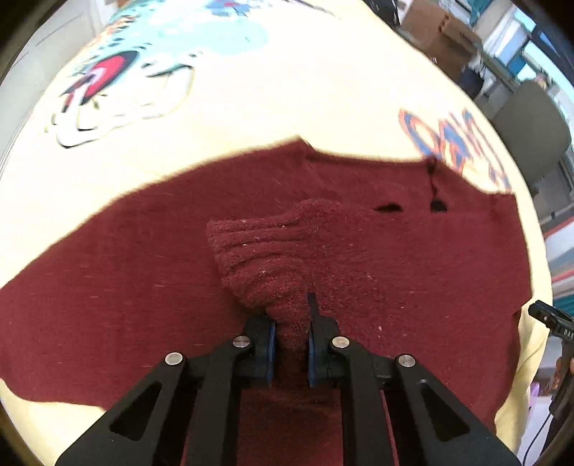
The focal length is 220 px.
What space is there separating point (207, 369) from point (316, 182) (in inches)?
5.72

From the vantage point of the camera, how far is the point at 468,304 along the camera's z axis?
0.138m

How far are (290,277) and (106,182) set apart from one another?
0.676ft

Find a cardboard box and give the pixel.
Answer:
(441, 32)

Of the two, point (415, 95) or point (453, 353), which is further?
point (415, 95)

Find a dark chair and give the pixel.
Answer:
(531, 140)

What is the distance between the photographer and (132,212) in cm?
13.8

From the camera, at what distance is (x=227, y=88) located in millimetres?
217

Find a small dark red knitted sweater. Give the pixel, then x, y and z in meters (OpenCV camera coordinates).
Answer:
(150, 272), at (-0.092, 0.020, 0.127)

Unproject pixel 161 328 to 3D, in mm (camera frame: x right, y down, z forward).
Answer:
(-81, 55, 116)

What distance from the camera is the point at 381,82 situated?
0.285m

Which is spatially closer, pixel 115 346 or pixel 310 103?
pixel 115 346

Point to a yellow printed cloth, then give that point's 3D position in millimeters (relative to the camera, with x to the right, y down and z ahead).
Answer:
[294,93], at (7, -186, 230)

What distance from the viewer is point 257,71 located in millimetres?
239

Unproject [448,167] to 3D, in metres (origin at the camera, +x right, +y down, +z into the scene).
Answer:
(0.201, -0.095, 0.213)

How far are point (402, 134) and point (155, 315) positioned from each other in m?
0.326

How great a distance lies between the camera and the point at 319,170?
6.89 inches

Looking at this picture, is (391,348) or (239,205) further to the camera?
(239,205)

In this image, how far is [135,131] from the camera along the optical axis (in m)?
0.182

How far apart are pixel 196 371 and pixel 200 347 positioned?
0.211ft

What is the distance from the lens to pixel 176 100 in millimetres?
202
